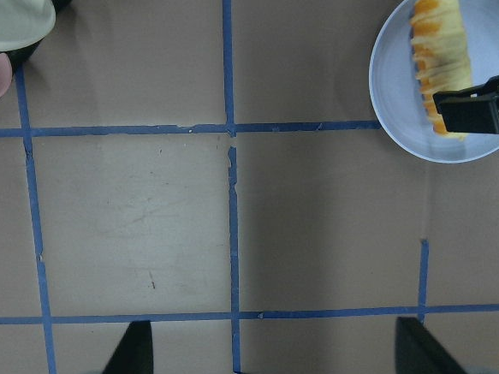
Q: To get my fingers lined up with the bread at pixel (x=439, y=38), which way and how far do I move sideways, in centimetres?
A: right: 19.8 centimetres
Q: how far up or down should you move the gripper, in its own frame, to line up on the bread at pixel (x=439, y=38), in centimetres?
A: up: 18.4 centimetres
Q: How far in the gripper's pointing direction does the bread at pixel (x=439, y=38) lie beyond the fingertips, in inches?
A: approx. 11.2 inches
